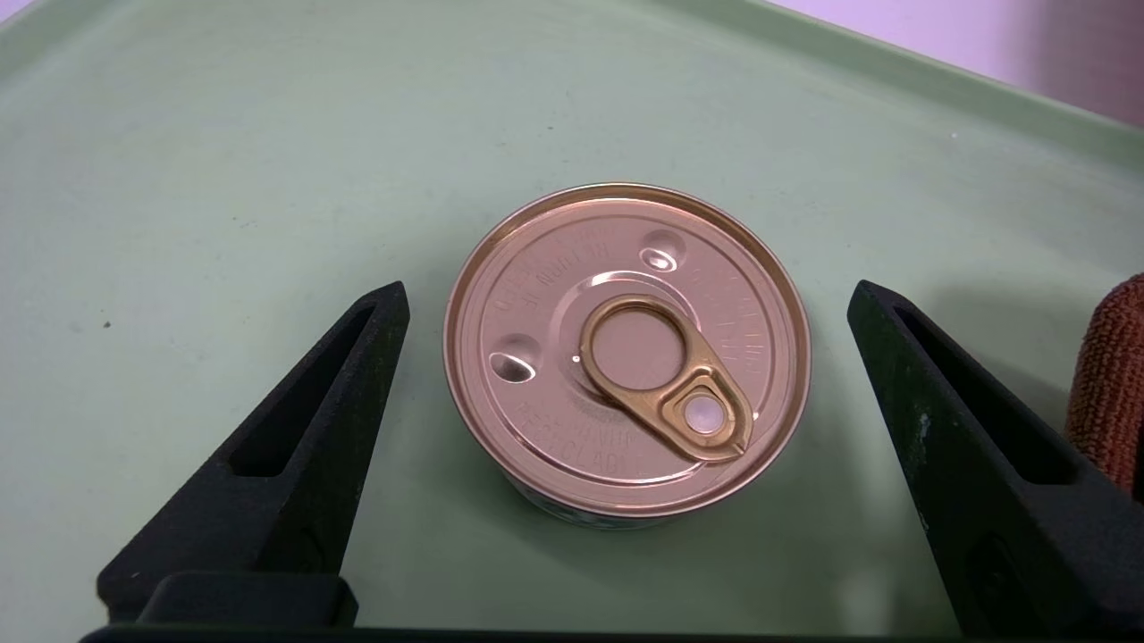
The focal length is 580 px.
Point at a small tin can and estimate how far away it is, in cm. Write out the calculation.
Pixel: (629, 329)
Edge pixels: (464, 420), (790, 280)
Span in the image = sqrt((790 - 464)^2 + (420 - 280)^2) = 355 px
Real span ≈ 6.6 cm
Depth = focal length * real span / span in the image = 580 * 6.6 / 355 = 10.8 cm
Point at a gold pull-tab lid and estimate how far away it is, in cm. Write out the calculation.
Pixel: (693, 412)
Edge pixels: (593, 312), (748, 441)
Span in the image = sqrt((748 - 593)^2 + (441 - 312)^2) = 202 px
Real span ≈ 3.5 cm
Depth = focal length * real span / span in the image = 580 * 3.5 / 202 = 10.0 cm
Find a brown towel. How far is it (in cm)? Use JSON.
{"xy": [1106, 400], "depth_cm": 9.4}
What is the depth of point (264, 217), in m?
0.16
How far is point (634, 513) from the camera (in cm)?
9.3
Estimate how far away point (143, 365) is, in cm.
13.7
